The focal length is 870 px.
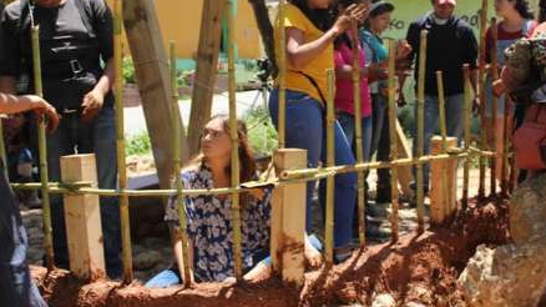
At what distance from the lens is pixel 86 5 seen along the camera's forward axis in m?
4.15

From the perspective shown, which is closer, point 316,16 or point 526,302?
point 526,302

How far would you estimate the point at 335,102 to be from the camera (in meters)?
4.71

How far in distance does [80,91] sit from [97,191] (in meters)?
0.76

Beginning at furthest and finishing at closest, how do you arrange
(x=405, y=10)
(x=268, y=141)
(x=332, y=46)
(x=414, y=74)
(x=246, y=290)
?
(x=405, y=10) > (x=268, y=141) > (x=414, y=74) > (x=332, y=46) > (x=246, y=290)

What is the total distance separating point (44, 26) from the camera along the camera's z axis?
4.04 metres

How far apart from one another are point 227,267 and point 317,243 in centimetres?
42

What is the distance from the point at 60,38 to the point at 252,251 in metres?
1.33

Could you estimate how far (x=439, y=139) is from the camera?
4.36 meters

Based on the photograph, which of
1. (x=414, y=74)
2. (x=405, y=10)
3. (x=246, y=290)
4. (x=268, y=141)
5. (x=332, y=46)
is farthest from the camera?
(x=405, y=10)

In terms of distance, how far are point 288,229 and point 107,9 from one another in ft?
4.88

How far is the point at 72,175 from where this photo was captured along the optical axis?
139 inches

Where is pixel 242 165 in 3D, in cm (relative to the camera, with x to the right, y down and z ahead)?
(-13, 5, 385)

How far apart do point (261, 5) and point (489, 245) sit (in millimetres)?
3180

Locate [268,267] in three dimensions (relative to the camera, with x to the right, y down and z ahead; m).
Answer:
(-0.02, 0.47, 3.66)

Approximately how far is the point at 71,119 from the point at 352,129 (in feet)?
5.26

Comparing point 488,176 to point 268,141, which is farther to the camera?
point 268,141

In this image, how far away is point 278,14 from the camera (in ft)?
12.5

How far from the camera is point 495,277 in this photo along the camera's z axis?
356 centimetres

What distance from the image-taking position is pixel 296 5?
13.8 feet

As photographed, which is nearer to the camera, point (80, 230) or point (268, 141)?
point (80, 230)

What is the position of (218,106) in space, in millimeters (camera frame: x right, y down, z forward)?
(-993, -858, 15990)

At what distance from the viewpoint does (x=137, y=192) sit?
3517 mm
